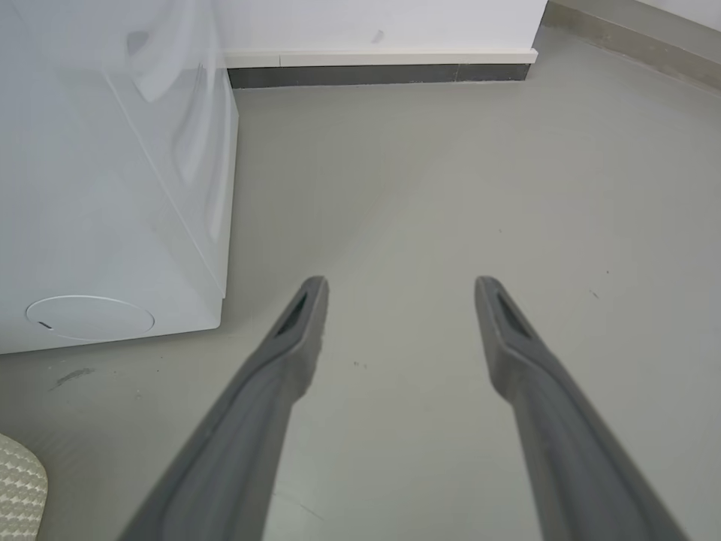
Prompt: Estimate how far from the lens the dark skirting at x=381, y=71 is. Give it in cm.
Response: 83.5 cm from the camera.

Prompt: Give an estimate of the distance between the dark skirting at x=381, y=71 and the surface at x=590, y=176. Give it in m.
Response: 0.505 m or so.

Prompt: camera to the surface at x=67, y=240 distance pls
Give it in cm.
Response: Roughly 31.4 cm.

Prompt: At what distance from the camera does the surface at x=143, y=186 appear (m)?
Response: About 0.303 m.

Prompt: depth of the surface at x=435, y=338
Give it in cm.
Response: It's about 50.4 cm away.

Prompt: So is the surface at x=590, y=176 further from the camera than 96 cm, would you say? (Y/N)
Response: N

